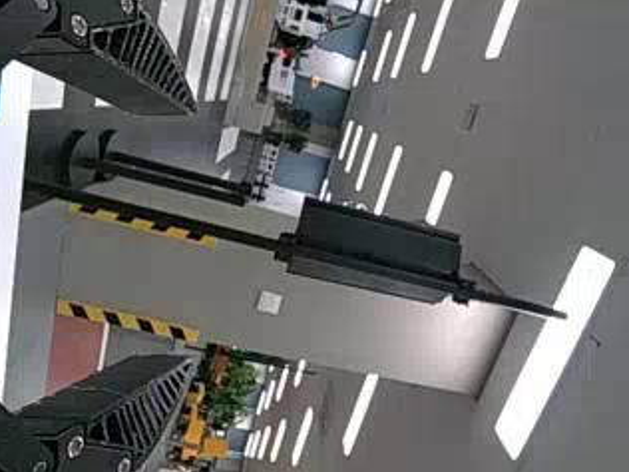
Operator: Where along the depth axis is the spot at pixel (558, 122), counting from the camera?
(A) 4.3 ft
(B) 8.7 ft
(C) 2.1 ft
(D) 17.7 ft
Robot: (B)
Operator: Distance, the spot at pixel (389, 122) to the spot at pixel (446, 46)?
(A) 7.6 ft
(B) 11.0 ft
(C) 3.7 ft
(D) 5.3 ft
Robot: (A)
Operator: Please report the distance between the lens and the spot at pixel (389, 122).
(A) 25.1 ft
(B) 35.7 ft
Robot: (A)
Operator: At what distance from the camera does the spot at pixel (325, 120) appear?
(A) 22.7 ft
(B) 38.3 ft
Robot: (B)
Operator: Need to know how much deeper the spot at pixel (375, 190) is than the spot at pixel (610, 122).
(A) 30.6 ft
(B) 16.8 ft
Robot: (B)
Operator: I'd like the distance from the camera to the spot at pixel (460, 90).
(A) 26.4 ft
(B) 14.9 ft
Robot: (B)
